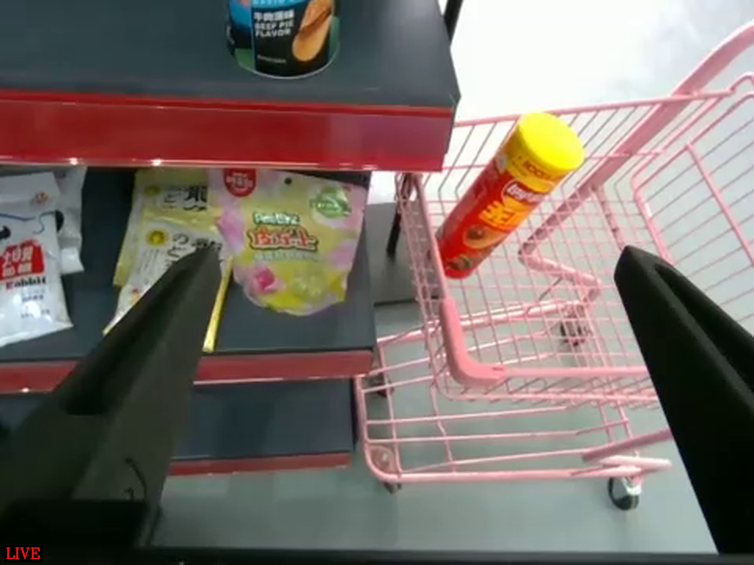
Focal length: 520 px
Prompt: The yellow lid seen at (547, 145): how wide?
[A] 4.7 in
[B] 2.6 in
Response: B

